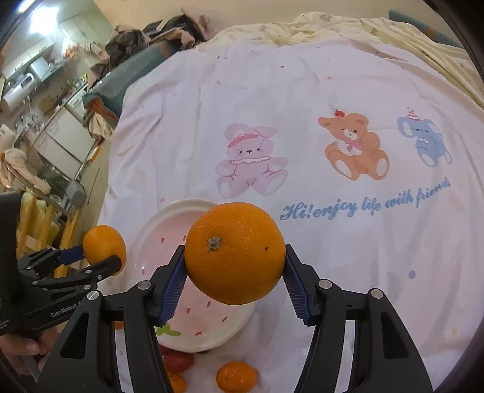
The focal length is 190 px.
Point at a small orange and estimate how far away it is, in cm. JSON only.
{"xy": [234, 246], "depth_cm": 9.2}
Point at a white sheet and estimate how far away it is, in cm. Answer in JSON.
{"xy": [190, 146], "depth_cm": 32.9}
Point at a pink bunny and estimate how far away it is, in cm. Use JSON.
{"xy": [251, 165], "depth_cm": 27.3}
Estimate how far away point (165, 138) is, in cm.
36.8
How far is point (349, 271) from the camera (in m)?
0.162
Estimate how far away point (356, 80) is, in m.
0.283
